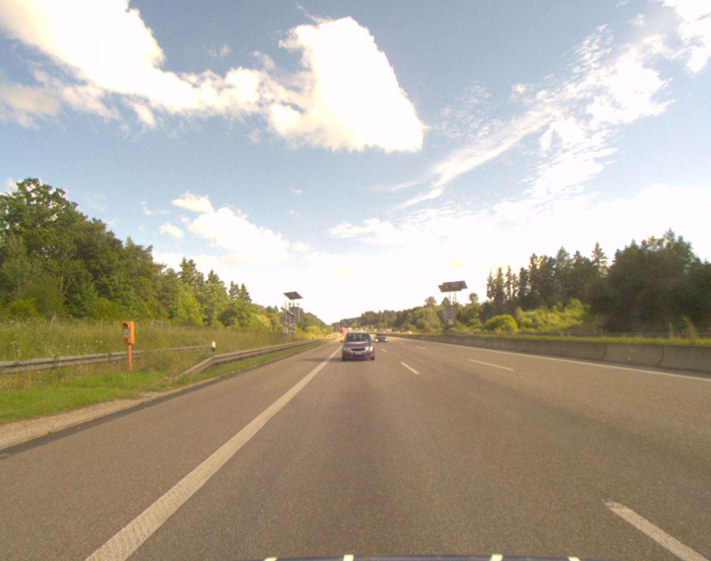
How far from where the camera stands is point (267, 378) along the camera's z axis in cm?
1624

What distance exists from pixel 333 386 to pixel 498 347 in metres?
22.6

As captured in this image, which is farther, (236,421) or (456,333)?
(456,333)

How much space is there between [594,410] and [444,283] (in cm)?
4498

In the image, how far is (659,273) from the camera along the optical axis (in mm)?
48822

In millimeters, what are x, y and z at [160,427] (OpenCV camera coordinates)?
(-3637, 2744, 7831)

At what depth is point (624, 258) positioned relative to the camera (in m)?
51.5

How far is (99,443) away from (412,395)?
22.9 ft

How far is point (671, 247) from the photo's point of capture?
49.9 metres

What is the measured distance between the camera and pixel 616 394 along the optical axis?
33.6 ft

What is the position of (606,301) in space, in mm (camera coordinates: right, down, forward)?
(32084, 2953, 56710)

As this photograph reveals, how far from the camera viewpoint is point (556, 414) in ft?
26.6

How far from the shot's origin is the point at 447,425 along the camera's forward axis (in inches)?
290

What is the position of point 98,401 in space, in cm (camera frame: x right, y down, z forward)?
(-595, 282, 976)

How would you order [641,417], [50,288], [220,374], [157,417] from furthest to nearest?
[50,288] → [220,374] → [157,417] → [641,417]

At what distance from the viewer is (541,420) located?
7.56m

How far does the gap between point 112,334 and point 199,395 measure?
37.9ft

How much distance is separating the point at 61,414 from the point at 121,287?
2641 inches

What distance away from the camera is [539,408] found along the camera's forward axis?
8704mm

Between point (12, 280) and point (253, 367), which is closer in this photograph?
point (253, 367)

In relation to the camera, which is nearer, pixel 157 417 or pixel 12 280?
pixel 157 417

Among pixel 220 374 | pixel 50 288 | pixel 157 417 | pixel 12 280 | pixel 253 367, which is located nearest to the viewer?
pixel 157 417

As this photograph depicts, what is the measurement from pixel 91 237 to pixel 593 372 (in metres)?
71.3
